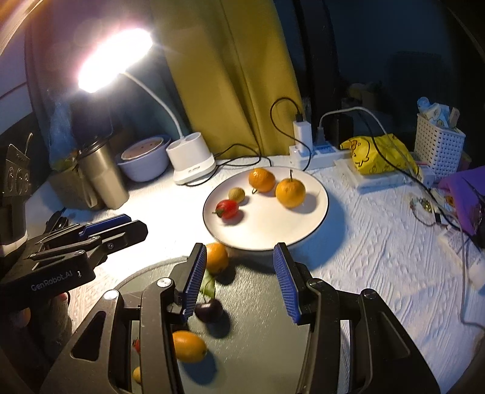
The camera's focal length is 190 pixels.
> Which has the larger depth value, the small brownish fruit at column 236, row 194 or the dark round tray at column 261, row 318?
The small brownish fruit.
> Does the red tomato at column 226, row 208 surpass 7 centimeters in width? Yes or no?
No.
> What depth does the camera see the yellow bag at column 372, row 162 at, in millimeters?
About 239 millimeters.
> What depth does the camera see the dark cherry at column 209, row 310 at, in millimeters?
About 151 millimeters.
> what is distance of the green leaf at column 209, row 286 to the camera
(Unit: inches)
About 8 inches.
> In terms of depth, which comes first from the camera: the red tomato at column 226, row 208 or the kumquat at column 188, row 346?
The kumquat.
